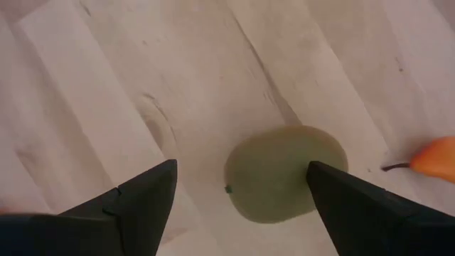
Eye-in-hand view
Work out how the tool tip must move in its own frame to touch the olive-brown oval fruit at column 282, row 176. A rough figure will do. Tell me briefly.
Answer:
Estimate: 0.02 meters right, 0.01 meters down and 0.01 meters forward.
